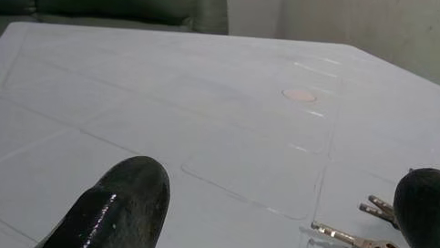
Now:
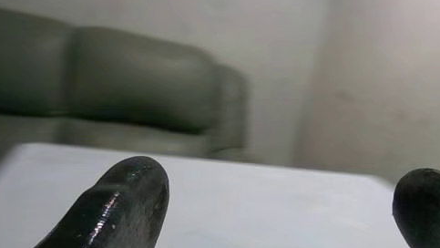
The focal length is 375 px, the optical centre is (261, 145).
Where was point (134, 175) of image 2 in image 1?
on the gripper
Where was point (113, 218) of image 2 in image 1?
on the gripper
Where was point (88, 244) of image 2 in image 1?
on the gripper
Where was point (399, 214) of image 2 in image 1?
on the gripper
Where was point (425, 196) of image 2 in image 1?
on the gripper
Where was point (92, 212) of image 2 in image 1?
on the gripper
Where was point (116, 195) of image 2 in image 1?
on the gripper
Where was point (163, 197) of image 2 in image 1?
on the gripper
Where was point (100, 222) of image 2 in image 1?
on the gripper
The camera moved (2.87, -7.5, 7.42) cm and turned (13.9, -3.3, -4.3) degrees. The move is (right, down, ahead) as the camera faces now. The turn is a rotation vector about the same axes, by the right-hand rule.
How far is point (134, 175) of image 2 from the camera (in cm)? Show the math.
In image 1: it moves with the camera, so can't triangulate
Estimated depth ~ 8.7 cm
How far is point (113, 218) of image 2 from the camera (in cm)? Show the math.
In image 1: it moves with the camera, so can't triangulate
Estimated depth ~ 6.9 cm
